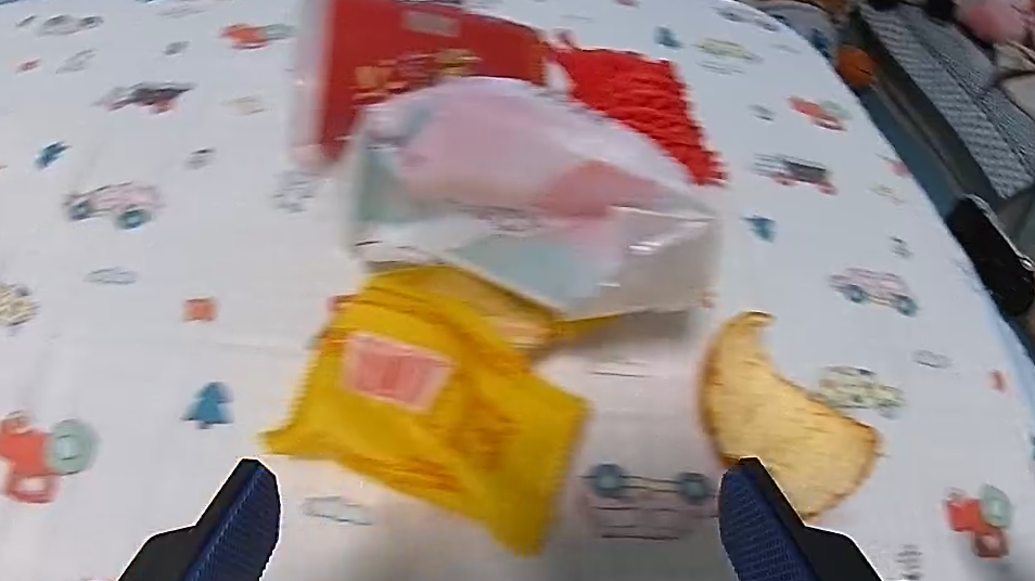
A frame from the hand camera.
what depth is the yellow snack wrapper at (414, 394) at
=> 0.202 m
Find the true width of the yellow snack wrapper at (414, 394).
=> 0.086 m
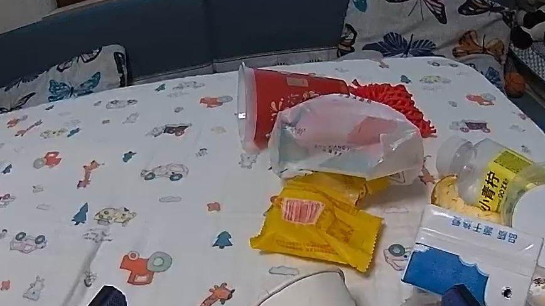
what depth is the yellow wrapper at (307, 222) at
=> 0.291 m
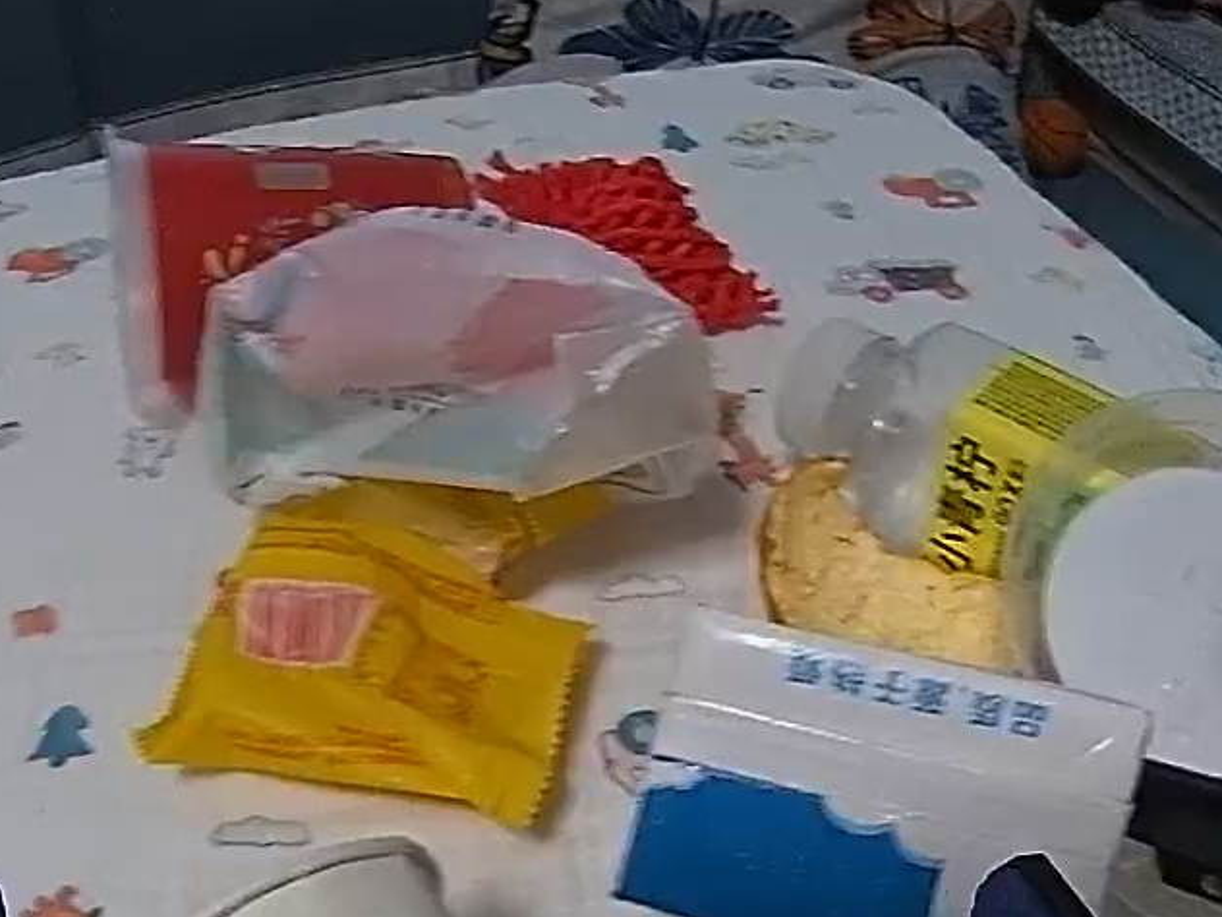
what depth is the yellow wrapper at (358, 654) at
=> 0.258 m
